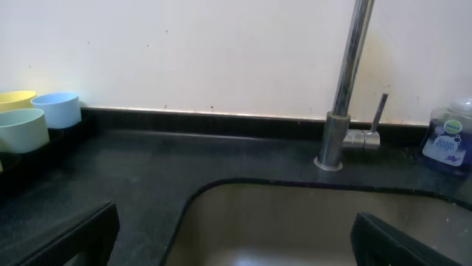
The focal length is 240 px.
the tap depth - 398 mm
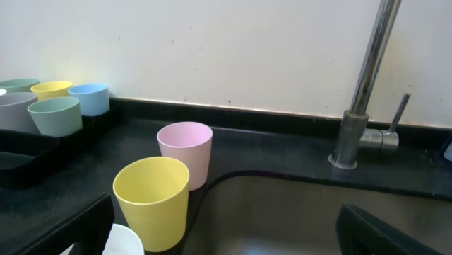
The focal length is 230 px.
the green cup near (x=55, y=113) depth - 387 mm
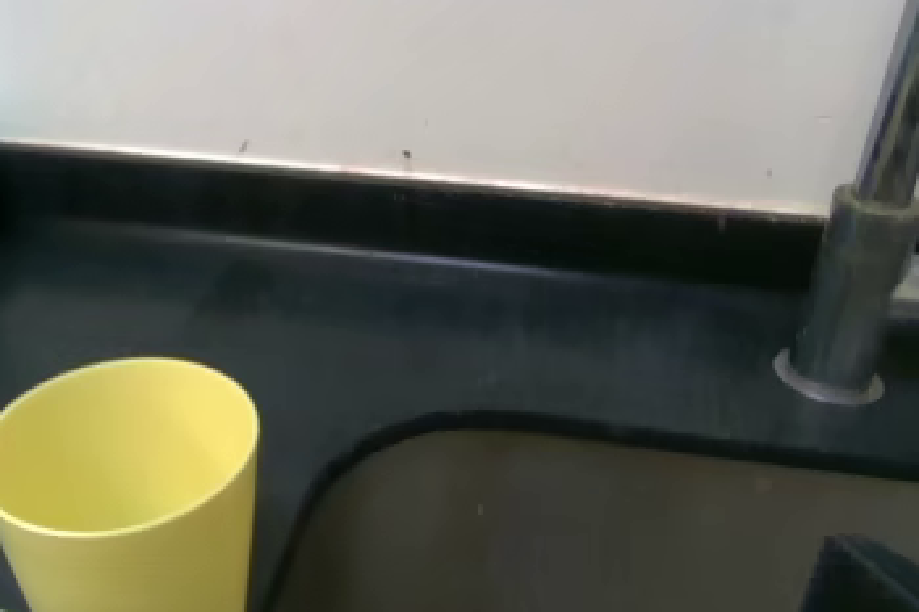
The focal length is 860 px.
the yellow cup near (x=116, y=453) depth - 278 mm
